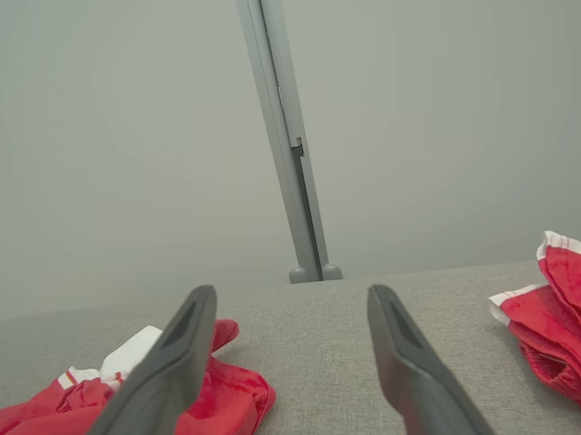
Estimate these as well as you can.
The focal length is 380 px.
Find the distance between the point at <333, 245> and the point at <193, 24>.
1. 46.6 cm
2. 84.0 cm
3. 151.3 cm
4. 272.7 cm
1. 46.6 cm
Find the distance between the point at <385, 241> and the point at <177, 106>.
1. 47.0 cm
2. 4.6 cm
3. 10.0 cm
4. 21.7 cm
1. 47.0 cm
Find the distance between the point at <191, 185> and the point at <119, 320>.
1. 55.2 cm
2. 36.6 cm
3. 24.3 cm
2. 36.6 cm
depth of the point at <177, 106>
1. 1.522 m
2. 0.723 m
2. 0.723 m
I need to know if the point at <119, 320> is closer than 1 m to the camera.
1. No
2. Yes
2. Yes
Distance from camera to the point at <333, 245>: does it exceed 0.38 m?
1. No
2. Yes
2. Yes
